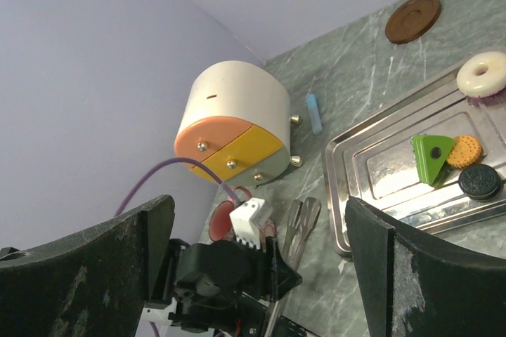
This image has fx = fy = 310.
For alignment with the green treat located at column 433, row 147, what lateral step should the arm take?
A. left by 23.6 centimetres
B. right by 23.6 centimetres
B
Along the gripper's pointing direction, would the green treat located at column 433, row 147 lie beyond a 10 centimetres advance?
A. No
B. Yes
B
Should the end effector go left or right so it's aligned with the black treat located at column 481, row 182?
A. left
B. right
B
What distance is the black treat located at column 481, row 182 from the camera at?
A. 39.2 centimetres
B. 23.8 centimetres
C. 14.4 centimetres
D. 64.6 centimetres
A
